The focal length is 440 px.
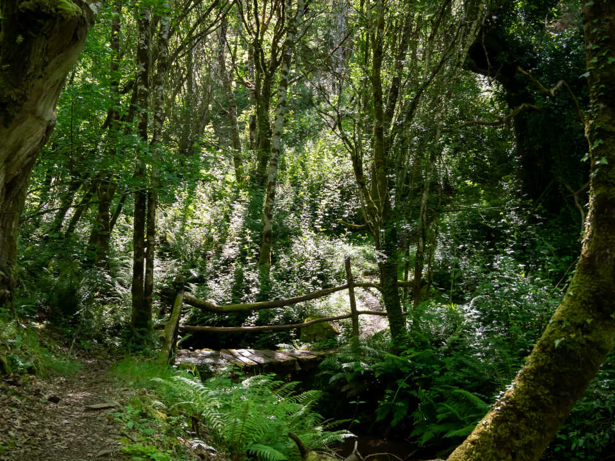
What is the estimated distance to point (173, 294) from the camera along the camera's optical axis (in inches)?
435

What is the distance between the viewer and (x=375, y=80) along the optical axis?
8720 mm

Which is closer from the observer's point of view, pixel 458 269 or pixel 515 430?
pixel 515 430

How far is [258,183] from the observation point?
16036 millimetres

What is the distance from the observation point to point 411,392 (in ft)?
23.1

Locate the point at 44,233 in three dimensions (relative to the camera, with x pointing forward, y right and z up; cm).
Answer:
(965, -599, -7)

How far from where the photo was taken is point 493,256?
9959 millimetres

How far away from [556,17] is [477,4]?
4189mm

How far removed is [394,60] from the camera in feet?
35.7

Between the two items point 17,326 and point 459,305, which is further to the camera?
point 459,305

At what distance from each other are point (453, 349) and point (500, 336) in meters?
0.91

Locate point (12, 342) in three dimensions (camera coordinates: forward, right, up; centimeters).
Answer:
(467, -327, -125)

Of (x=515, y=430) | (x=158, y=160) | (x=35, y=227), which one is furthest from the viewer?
(x=35, y=227)

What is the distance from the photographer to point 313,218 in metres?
18.1

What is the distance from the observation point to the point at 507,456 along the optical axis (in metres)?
3.27

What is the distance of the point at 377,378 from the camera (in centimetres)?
791

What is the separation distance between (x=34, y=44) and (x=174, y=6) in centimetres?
830

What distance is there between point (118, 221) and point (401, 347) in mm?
11887

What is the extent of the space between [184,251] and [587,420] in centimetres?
1128

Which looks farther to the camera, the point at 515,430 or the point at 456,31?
the point at 456,31

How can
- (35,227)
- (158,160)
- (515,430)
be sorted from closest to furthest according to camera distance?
(515,430) < (158,160) < (35,227)

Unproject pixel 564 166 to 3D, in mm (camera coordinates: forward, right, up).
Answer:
(11450, 6330, 1580)

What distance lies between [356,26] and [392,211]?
4311 millimetres
